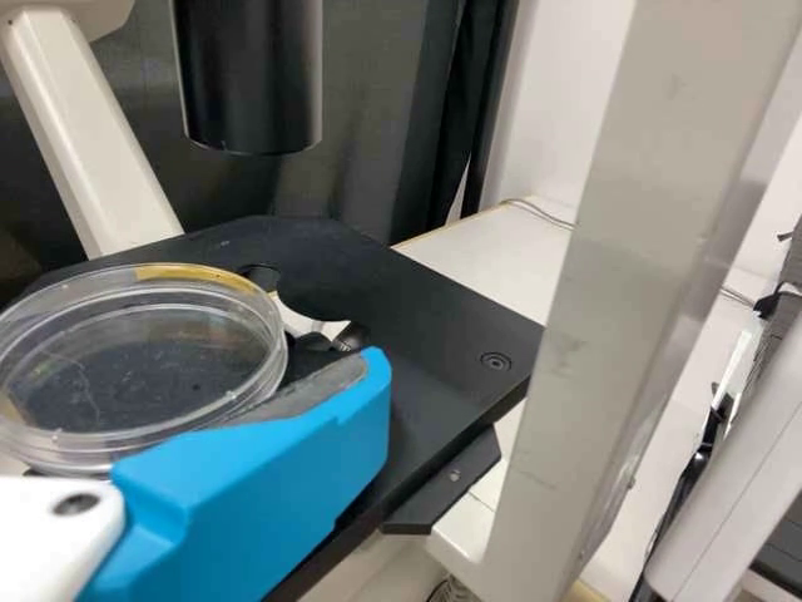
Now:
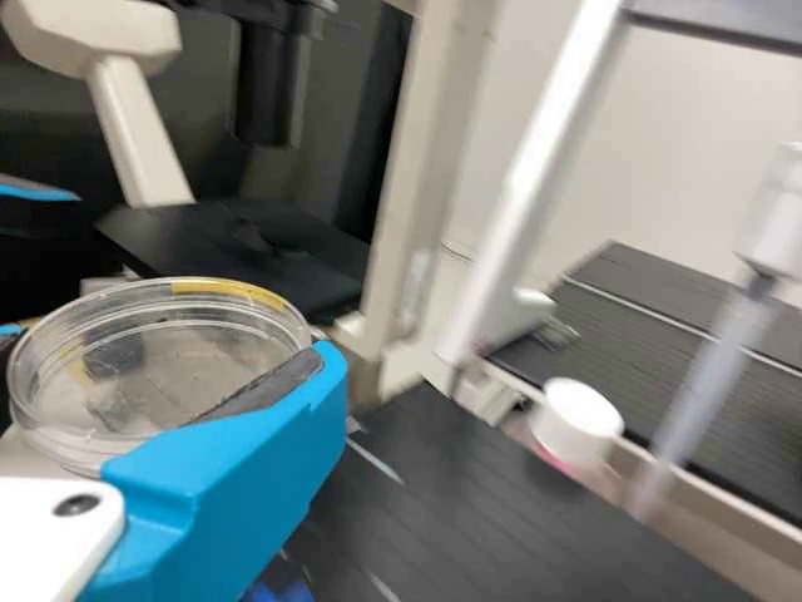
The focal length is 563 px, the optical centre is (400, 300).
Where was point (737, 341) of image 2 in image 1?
out of view
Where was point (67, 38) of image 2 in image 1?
out of view
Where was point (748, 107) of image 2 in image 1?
out of view
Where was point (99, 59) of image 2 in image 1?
[9, 17]
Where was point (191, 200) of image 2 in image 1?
[178, 232]
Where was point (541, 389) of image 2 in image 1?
out of view
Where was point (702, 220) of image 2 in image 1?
out of view
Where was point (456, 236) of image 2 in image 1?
[548, 192]
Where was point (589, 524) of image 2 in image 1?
out of view
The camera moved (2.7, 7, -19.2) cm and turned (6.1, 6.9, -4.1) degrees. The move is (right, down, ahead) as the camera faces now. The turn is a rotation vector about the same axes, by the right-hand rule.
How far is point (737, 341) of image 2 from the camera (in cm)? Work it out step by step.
Match in image 1: out of view, so can't triangulate
Depth by eye ≈ 28.6 cm
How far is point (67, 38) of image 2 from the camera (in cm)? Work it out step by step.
Match in image 1: out of view, so can't triangulate
Depth by eye ≈ 42.8 cm
